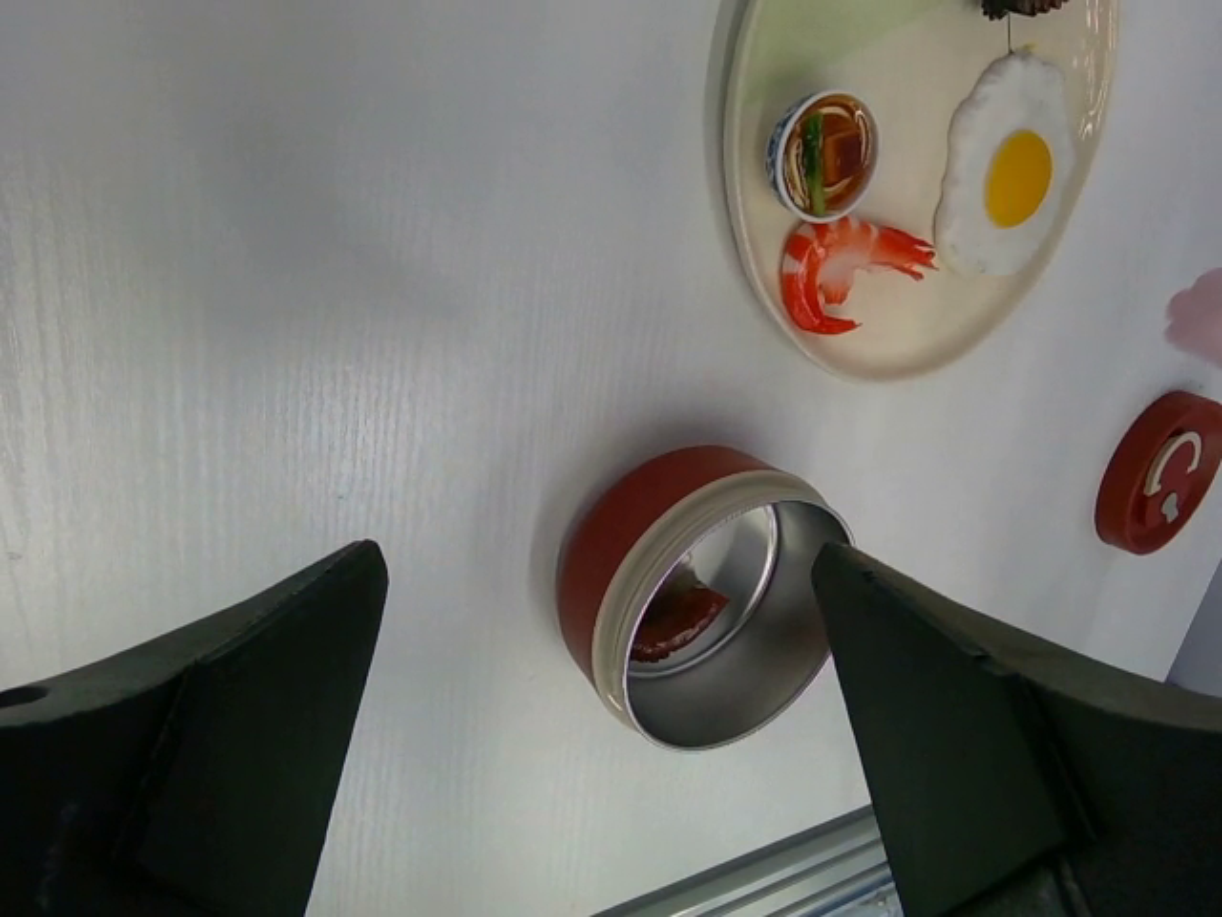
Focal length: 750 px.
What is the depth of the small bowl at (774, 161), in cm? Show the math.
Real size ≈ 4.1 cm
Opposite edges: (822, 92), (822, 222)
Apparent size = 222 − 92 = 130 px
Distance = focal length × real size / apparent size = 750 × 4.1 / 130 = 23.7 cm
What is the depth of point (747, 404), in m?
0.310
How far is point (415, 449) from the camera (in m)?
0.246
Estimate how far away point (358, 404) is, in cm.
23.1
